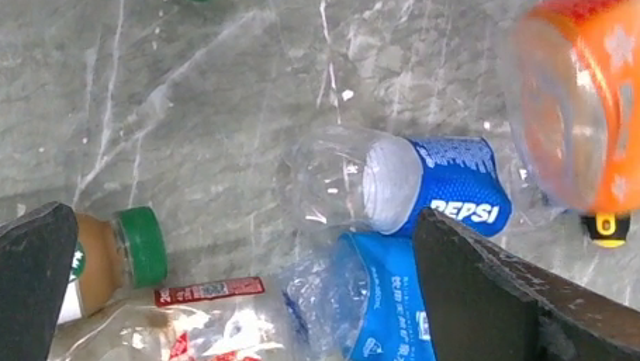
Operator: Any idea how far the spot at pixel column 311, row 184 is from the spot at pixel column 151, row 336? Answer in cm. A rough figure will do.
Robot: 14 centimeters
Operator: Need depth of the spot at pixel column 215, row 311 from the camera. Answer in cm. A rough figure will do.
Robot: 30 centimeters
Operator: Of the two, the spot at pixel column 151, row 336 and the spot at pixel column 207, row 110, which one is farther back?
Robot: The spot at pixel column 207, row 110
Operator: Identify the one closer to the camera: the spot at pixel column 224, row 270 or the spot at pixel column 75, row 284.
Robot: The spot at pixel column 75, row 284
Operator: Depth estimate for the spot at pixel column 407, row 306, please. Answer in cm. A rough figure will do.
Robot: 35 centimeters
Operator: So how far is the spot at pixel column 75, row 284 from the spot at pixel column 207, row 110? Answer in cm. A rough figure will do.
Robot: 13 centimeters
